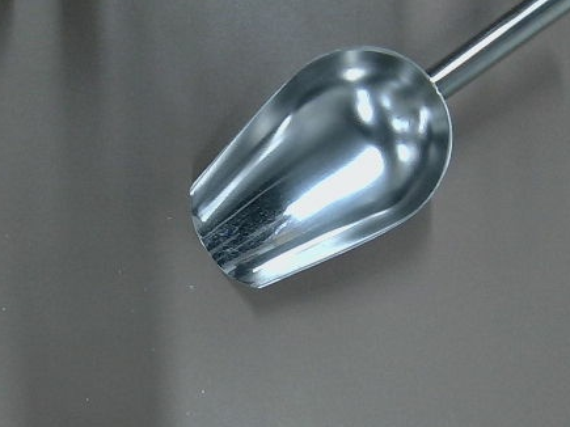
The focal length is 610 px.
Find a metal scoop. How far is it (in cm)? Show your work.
Location: (343, 153)
Edge pixels: (332, 53), (446, 166)
Apparent size = √((446 - 332)² + (166 - 53)²) = 161 px
Real size ≈ 8.3 cm
Distance from the camera = focal length × real size / apparent size = 610 × 8.3 / 161 = 31.4 cm
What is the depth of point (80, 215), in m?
0.368
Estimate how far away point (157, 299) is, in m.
0.367
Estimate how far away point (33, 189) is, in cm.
36.9
